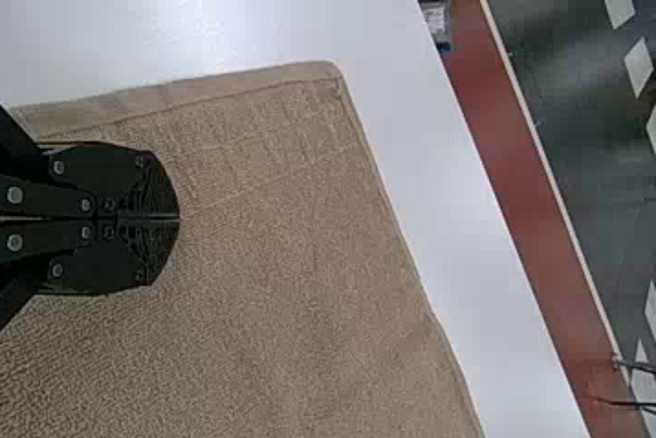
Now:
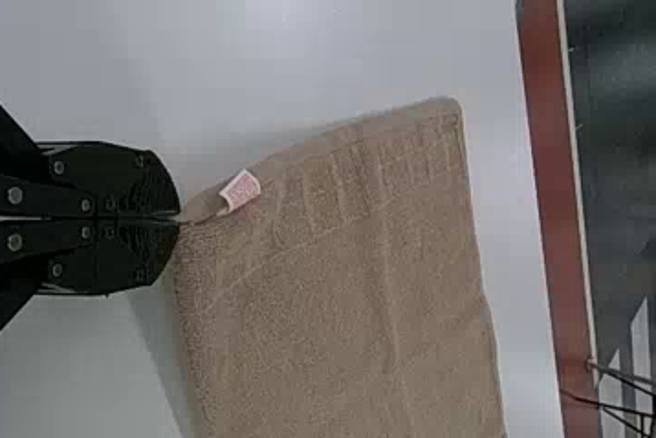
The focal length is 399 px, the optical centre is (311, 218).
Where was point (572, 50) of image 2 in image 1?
[511, 52]
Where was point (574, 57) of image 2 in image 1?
[514, 58]
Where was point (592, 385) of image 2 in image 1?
[625, 385]
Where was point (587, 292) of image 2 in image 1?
[590, 286]
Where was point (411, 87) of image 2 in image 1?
[272, 41]
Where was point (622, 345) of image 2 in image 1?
[642, 335]
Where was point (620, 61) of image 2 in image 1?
[559, 58]
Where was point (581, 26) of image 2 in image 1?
[514, 32]
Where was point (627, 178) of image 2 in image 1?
[598, 166]
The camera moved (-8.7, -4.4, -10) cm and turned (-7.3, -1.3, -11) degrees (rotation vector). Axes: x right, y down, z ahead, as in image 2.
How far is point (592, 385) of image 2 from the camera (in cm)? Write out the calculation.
Same point in image 1: (625, 385)
Lens distortion: small
Without the rotation = (625, 385) rotated by (7.3, 1.3, 11) degrees = (591, 385)
Shift in x = 591 − 592 = -1 px, too small to triangulate
Depth by eye ≈ 317.8 cm
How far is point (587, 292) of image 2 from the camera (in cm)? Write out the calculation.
Same point in image 1: (590, 286)
Lens distortion: small
Without the rotation = (590, 286) rotated by (7.3, 1.3, 11) degrees = (584, 288)
Shift in y = 288 − 292 = -4 px, too small to triangulate
Depth by eye ≈ 300.6 cm
